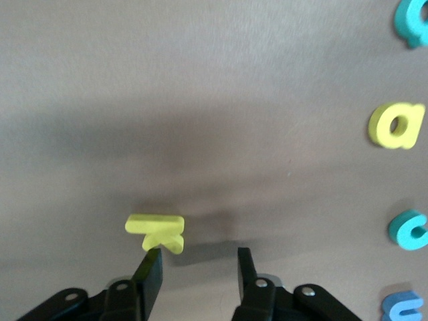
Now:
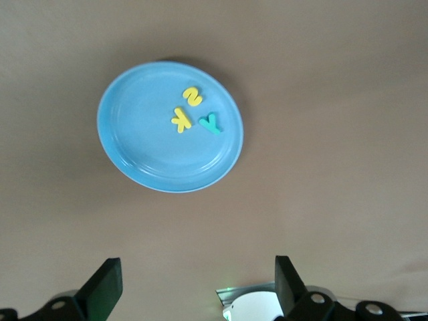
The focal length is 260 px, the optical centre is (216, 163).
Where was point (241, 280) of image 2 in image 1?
out of view
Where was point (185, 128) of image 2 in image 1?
out of view
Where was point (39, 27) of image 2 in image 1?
out of view
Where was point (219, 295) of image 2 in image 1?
out of view
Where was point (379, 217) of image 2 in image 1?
out of view
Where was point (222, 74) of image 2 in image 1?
out of view
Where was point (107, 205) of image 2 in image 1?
out of view
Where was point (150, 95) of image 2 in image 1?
out of view
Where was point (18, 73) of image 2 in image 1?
out of view
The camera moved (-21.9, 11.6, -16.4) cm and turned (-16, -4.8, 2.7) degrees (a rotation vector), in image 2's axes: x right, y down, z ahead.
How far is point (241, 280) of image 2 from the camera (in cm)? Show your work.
Same point in image 1: out of view, so can't triangulate
Depth by eye ≈ 58.3 cm
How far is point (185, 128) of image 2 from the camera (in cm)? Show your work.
Same point in image 1: out of view, so can't triangulate
Depth by eye ≈ 36.9 cm
